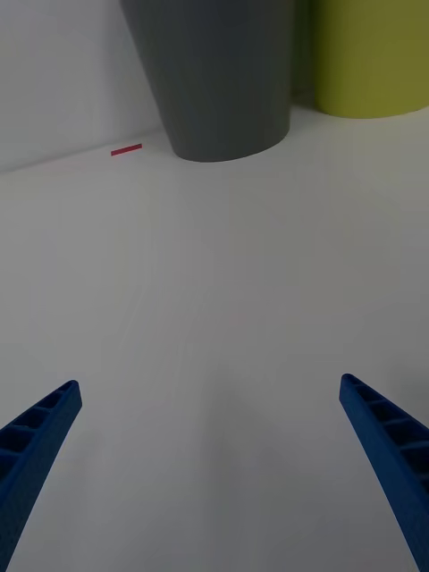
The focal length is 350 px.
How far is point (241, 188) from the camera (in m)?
0.359
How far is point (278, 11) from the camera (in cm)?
32.8
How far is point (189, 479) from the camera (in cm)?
16.4
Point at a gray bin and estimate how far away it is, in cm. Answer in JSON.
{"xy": [219, 80], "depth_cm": 35.1}
